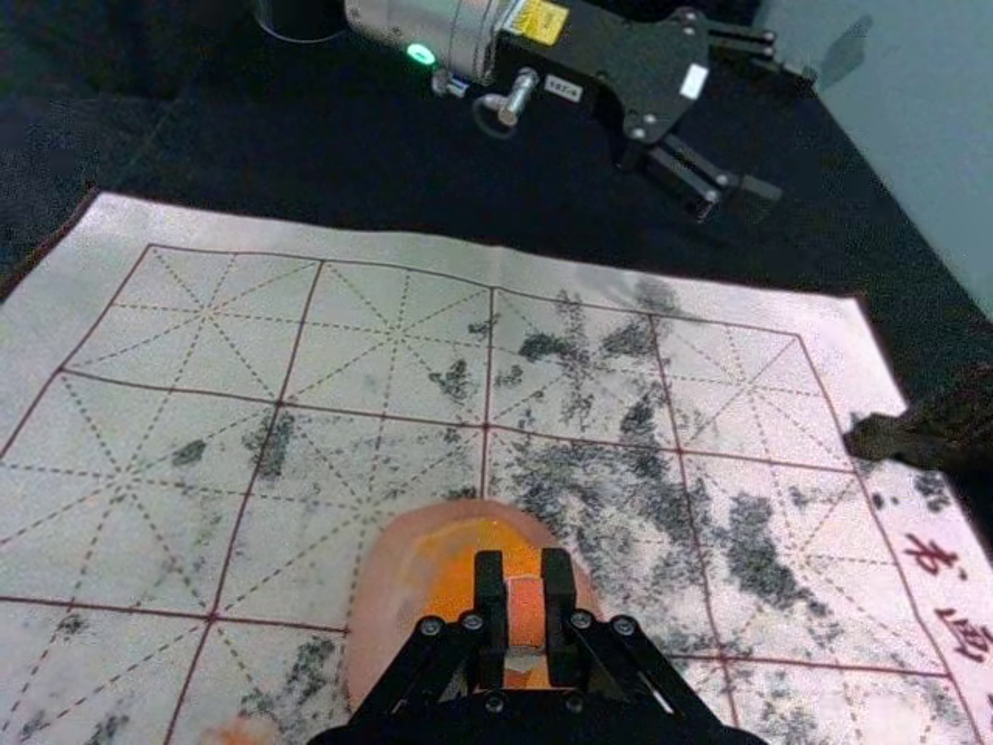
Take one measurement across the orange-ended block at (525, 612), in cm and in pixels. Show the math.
Actual size ~ 1.6 cm
Edges: (524, 576), (527, 646)
Apparent size = sqrt((527 - 524)**2 + (646 - 576)**2) = 70 px
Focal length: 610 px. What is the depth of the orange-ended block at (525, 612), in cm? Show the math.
Distance = focal length * actual size / apparent size = 610 * 1.6 / 70 = 13.9 cm
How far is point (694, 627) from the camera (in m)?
0.248
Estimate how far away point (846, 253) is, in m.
0.450
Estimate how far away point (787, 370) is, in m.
0.358
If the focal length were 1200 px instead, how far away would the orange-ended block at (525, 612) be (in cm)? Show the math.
Distance = focal length * actual size / apparent size = 1200 * 1.6 / 70 = 27.4 cm
